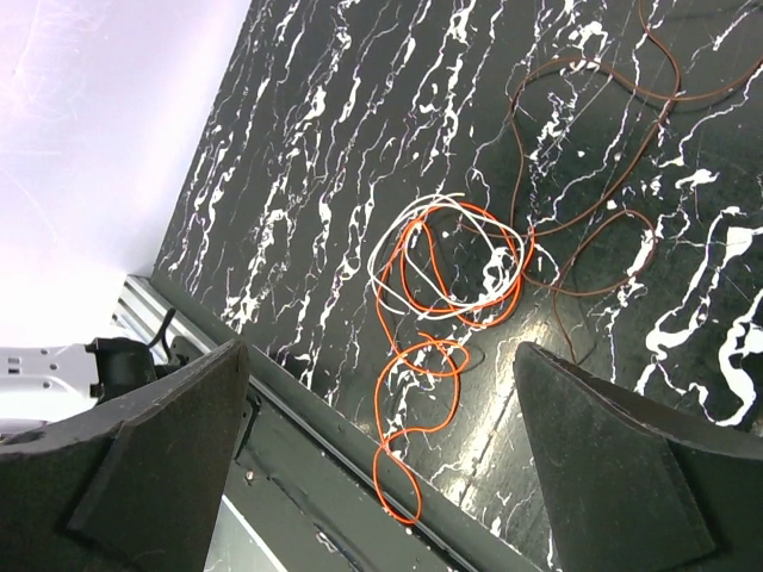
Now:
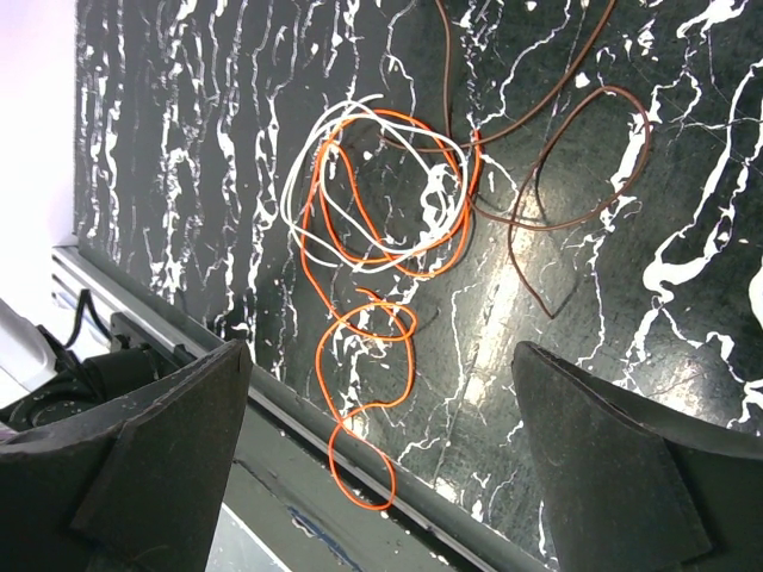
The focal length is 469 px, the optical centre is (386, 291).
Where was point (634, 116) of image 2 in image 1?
[646, 231]
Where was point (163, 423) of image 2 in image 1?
on the gripper
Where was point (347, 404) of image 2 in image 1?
[391, 429]
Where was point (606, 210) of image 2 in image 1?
[622, 291]
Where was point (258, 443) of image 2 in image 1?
[296, 462]
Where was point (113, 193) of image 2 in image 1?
[206, 237]
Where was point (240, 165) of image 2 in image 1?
[333, 228]
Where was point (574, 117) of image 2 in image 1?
[604, 227]
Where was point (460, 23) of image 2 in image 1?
[530, 156]
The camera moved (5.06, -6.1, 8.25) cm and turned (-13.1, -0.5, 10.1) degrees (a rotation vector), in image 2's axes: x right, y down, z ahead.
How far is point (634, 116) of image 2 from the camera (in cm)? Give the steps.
In image 1: (646, 231)
Lens distortion: small
With the camera's turn undone = (646, 231) rotated by (13.1, 0.5, -10.1) degrees = (644, 67)
Disparity in y = 67 - 116 = -49 px
Pixels from centre = 67 - 291 = -224 px
Depth = (focal length * move down - pixels from centre * move ahead) / disparity = (469 * (-6.1) - (-224) * 8.25) / (-49) = (-2860.9 - (-1848)) / (-49) = -1012.9 / (-49) = 20.7 cm
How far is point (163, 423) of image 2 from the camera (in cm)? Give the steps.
In image 1: it moves with the camera, so can't triangulate
Depth ≈ 9.1 cm
